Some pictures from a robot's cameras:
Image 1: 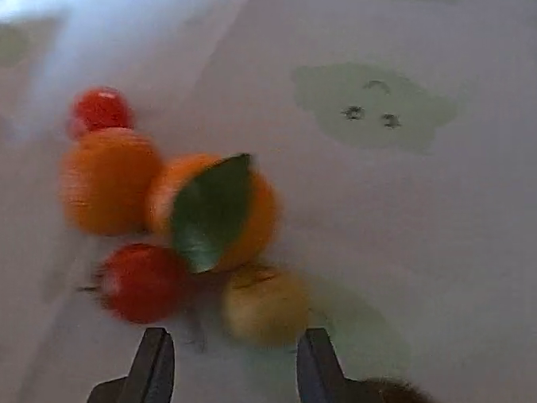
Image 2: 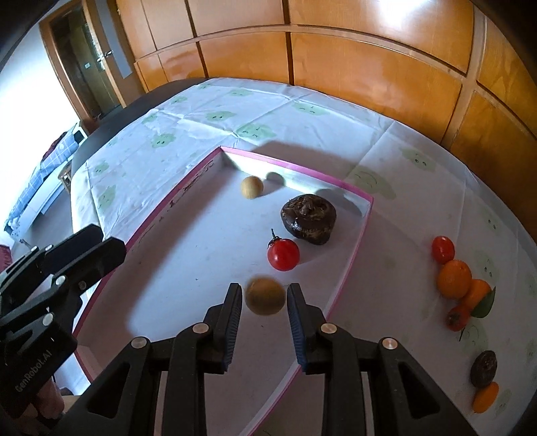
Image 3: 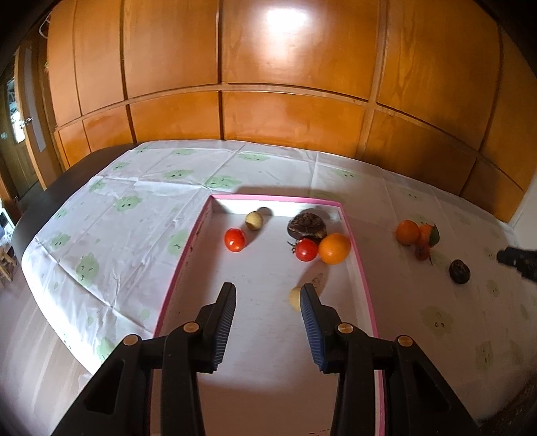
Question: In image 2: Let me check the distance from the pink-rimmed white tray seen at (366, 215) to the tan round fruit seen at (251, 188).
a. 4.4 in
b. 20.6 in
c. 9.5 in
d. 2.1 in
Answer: a

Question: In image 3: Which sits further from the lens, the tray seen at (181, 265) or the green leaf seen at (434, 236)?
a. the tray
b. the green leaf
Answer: b

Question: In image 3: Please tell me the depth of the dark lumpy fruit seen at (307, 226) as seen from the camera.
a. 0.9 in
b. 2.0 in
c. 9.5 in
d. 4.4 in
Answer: c

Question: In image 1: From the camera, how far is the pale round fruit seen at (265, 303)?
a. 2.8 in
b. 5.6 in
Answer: b

